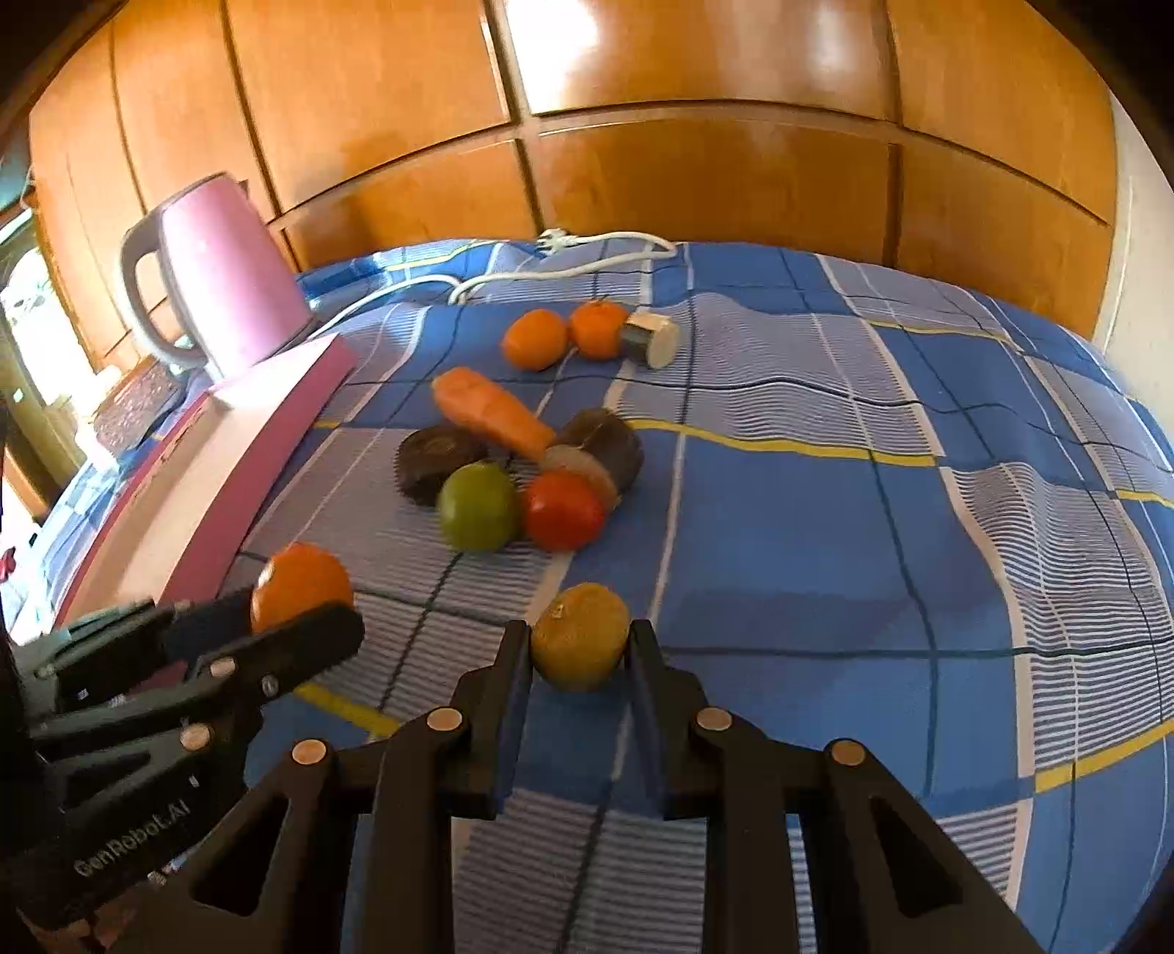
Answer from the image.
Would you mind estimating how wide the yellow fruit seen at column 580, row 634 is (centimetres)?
2.2 centimetres
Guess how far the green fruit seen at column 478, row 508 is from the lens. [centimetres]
That's 15.6 centimetres.
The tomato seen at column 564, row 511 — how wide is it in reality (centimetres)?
Something like 2.9 centimetres.
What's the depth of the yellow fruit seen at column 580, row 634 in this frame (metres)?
0.104 metres, roughly.
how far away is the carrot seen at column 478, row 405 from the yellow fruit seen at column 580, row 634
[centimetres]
Approximately 13.6 centimetres.
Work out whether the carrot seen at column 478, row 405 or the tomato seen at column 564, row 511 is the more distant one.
The carrot is more distant.
